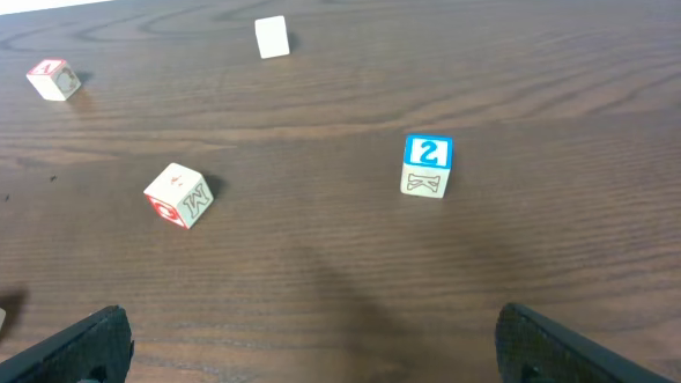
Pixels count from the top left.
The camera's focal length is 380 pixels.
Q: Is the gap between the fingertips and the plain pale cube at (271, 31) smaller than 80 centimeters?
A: Yep.
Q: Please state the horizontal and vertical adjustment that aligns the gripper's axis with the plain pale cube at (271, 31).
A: 4.0 centimeters left, then 6.5 centimeters up.
